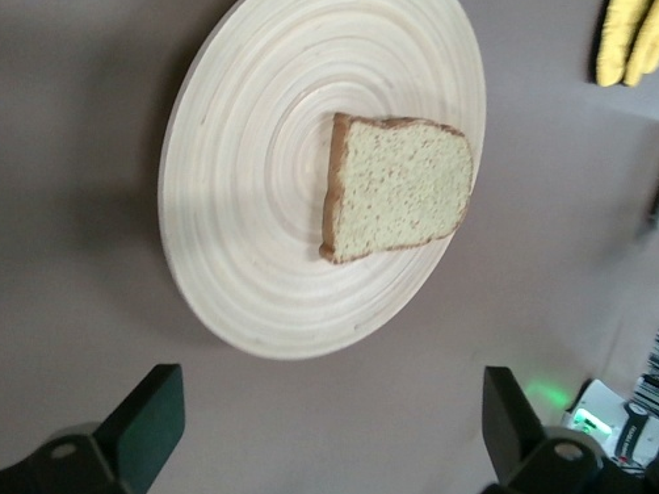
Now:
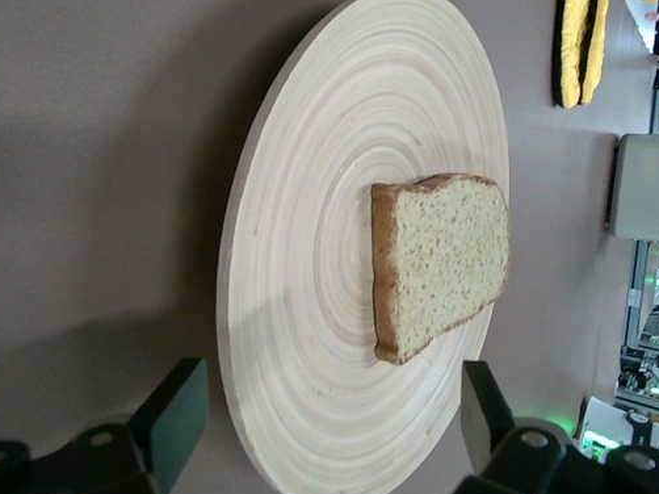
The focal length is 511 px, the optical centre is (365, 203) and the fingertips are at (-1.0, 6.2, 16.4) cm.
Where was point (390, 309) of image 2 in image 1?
[333, 217]
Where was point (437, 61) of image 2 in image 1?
[414, 16]
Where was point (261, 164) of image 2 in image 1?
[210, 70]
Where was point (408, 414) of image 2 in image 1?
[342, 308]
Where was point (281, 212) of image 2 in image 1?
[234, 114]
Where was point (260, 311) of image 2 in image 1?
[203, 187]
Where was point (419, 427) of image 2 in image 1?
[348, 321]
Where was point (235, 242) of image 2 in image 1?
[177, 123]
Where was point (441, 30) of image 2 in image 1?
out of view
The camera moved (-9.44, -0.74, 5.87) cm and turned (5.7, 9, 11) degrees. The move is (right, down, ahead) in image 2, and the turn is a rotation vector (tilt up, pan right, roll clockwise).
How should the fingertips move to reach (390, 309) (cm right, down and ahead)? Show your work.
In image 1: (333, 217)
Lens distortion: small
Corrected for the turn = (333, 217) rotated by (-5.7, -9, -11) degrees = (259, 283)
Parallax in x = 259 − 390 = -131 px
Pixels from centre = 259 − 365 = -106 px
Depth = (focal length × move right − pixels from centre × move ahead) ÷ parallax = (511 × (-9.44) − (-106) × 5.87) ÷ (-131) = (-4823.84 − (-622.22)) ÷ (-131) = -4201.62 ÷ (-131) = 32.1 cm
Right of the camera = (x − centre x) × depth ÷ focal length = (390 − 365) × 32.1 ÷ 511 = 1.6 cm
Down from the camera = (y − centre y) × depth ÷ focal length = (309 − 203) × 32.1 ÷ 511 = 6.7 cm
Offset = (right, down, depth) − fingertips = (1.6, 6.7, 32.1) − (-1.0, 6.2, 16.4) = (2.6, 0.5, 15.7) cm
Would closing now pinch that exact spot? no
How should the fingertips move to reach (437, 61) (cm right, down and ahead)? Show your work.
In image 1: (414, 16)
Lens distortion: small
Corrected for the turn = (414, 16) rotated by (-5.7, -9, -11) degrees = (303, 73)
Parallax in x = 303 − 437 = -134 px
Pixels from centre = 303 − 365 = -62 px
Depth = (focal length × move right − pixels from centre × move ahead) ÷ parallax = (511 × (-9.44) − (-62) × 5.87) ÷ (-134) = (-4823.84 − (-363.94)) ÷ (-134) = -4459.9 ÷ (-134) = 33.3 cm
Right of the camera = (x − centre x) × depth ÷ focal length = (437 − 365) × 33.3 ÷ 511 = 4.7 cm
Down from the camera = (y − centre y) × depth ÷ focal length = (61 − 203) × 33.3 ÷ 511 = -9.3 cm
Offset = (right, down, depth) − fingertips = (4.7, -9.3, 33.3) − (-1.0, 6.2, 16.4) = (5.7, -15.5, 16.9) cm
Would closing now pinch that exact spot? no
